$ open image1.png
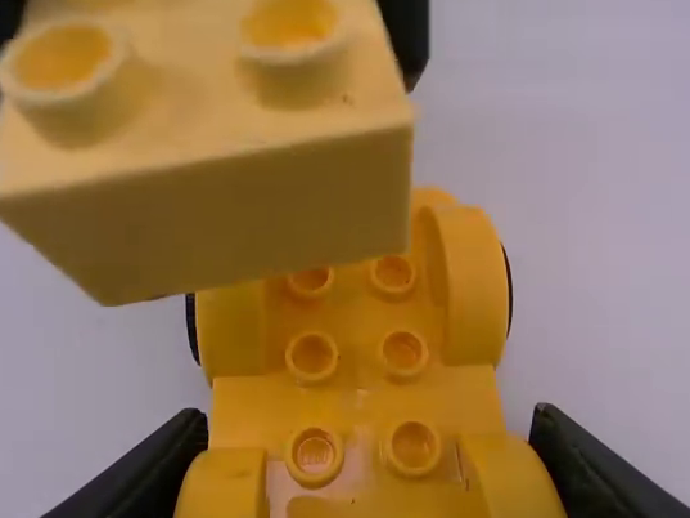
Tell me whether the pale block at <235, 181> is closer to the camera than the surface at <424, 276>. yes
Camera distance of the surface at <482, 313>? approximately 8.4 centimeters
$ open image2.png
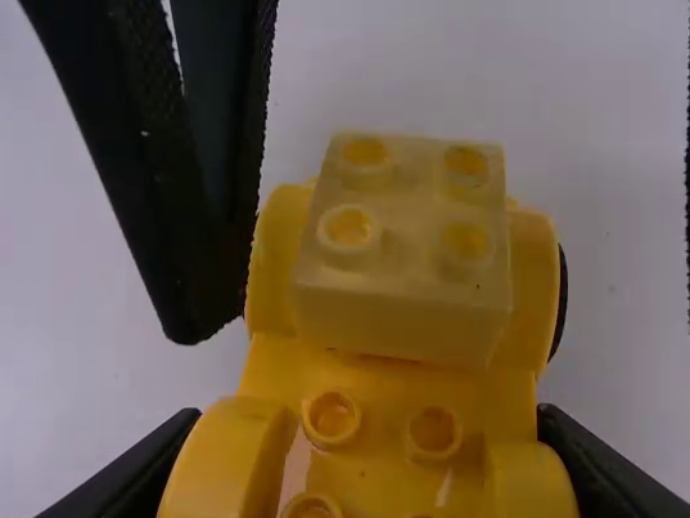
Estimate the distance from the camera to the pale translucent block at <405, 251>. approximately 7.7 centimeters
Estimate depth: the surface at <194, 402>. approximately 11.7 centimeters
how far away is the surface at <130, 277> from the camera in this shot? approximately 13.5 centimeters
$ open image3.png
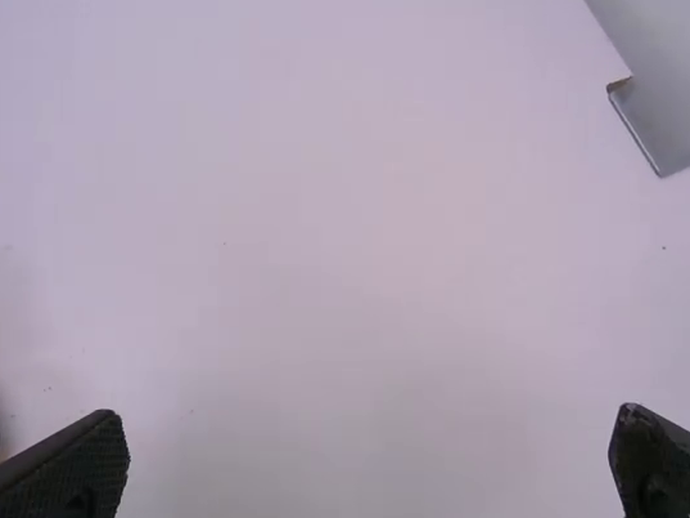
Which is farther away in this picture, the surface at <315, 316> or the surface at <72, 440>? the surface at <315, 316>
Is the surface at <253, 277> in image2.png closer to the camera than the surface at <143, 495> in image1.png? no
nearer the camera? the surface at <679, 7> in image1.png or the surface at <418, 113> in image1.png the surface at <418, 113> in image1.png
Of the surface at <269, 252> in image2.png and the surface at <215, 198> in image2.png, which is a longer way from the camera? the surface at <269, 252> in image2.png
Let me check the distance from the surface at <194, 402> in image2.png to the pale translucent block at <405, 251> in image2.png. approximately 6.8 centimeters
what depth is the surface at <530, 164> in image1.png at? approximately 14.8 centimeters
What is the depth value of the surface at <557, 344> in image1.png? approximately 11.7 centimeters
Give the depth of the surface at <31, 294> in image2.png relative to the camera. approximately 13.4 centimeters
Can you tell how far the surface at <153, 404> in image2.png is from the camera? approximately 11.7 centimeters
